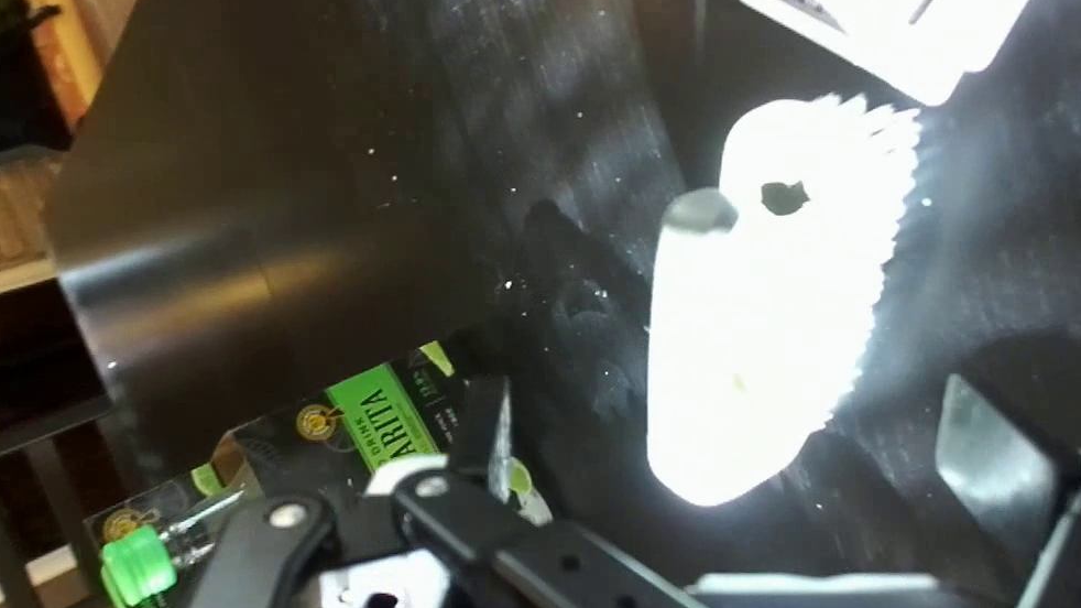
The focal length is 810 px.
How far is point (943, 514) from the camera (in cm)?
23.2
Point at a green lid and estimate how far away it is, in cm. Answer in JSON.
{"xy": [135, 574], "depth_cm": 30.6}
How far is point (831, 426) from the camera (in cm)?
24.9
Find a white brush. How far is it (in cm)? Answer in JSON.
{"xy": [766, 279], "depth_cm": 23.8}
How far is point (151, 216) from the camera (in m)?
0.746
